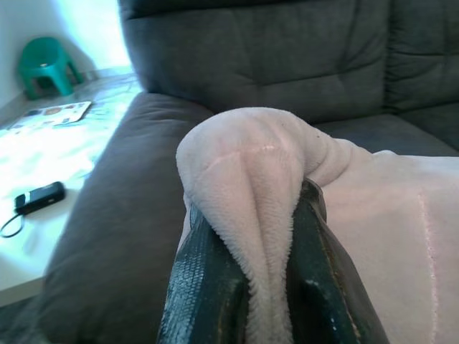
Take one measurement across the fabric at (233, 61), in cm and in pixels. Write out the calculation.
True size ≈ 69.9 cm
Opposite edges: (132, 61), (384, 61)
Size in pixels = 384 − 132 = 252 px
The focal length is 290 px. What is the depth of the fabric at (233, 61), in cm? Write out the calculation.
Distance from the camera = focal length × true size / size in pixels = 290 × 69.9 / 252 = 80.4 cm
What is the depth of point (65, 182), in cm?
88.9
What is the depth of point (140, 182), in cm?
42.1
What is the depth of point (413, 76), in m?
0.823
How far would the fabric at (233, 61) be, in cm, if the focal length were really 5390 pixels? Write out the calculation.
Distance from the camera = focal length × true size / size in pixels = 5390 × 69.9 / 252 = 1495.1 cm
